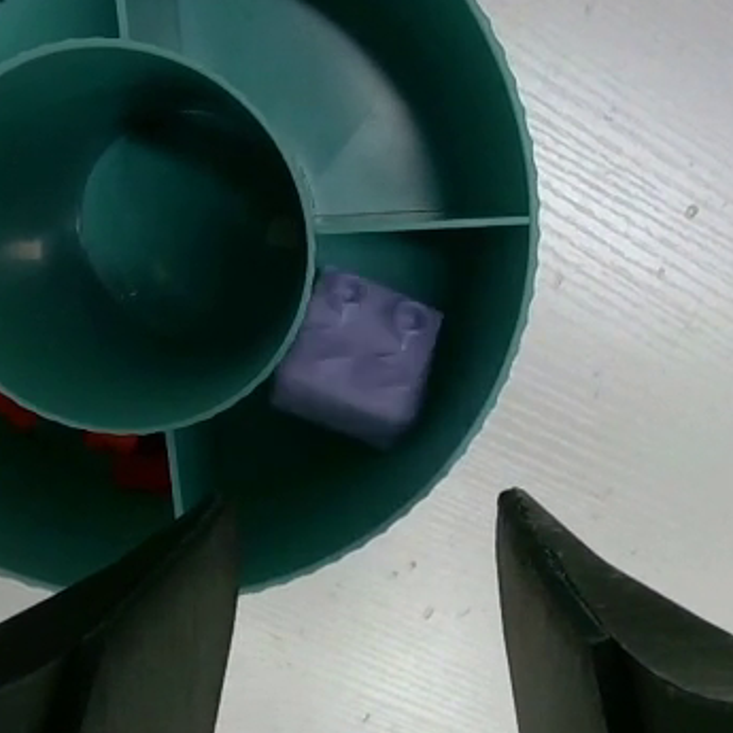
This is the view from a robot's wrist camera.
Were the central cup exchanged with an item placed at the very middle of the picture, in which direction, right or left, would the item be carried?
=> left
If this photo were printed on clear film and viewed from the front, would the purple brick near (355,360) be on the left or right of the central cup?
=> right
